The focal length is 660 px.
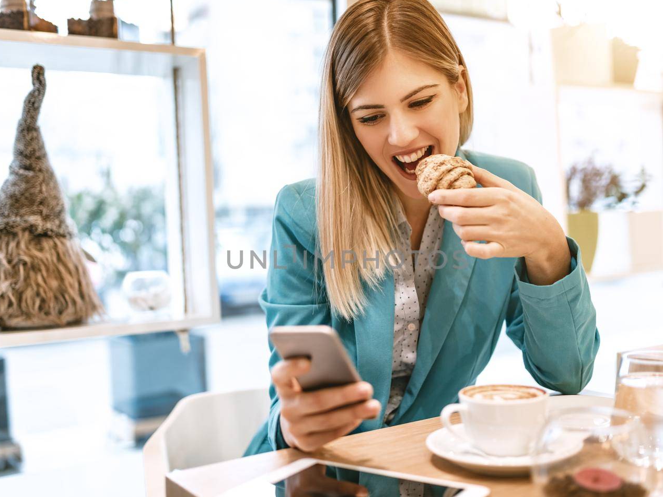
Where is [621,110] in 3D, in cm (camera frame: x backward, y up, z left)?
(-271, 57, -119)

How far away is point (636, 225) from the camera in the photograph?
2544mm

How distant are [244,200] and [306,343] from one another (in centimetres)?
132

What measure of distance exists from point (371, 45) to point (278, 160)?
853 millimetres

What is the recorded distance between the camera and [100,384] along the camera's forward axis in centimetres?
177

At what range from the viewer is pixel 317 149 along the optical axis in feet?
4.39

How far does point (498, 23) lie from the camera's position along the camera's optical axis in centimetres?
241

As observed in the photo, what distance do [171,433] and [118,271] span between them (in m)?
0.65

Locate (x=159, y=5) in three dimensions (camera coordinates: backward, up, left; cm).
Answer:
(-177, 64, 45)

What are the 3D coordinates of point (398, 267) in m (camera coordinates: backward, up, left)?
(-1.31, -0.04, -0.13)

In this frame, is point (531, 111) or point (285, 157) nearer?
point (285, 157)

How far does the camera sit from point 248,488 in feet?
2.16

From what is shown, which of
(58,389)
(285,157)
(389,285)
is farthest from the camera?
(285,157)

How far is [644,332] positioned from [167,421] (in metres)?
2.42

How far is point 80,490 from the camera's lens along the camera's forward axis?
65.9 inches

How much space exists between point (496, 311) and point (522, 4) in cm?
160

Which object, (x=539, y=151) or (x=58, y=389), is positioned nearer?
(x=58, y=389)

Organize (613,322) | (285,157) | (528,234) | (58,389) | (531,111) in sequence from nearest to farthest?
(528,234) → (58,389) → (285,157) → (531,111) → (613,322)

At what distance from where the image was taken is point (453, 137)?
1.28 metres

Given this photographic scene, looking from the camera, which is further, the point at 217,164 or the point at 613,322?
the point at 613,322

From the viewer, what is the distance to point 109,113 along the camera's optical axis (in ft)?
5.80

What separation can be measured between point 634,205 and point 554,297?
1.86 m

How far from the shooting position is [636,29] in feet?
9.17
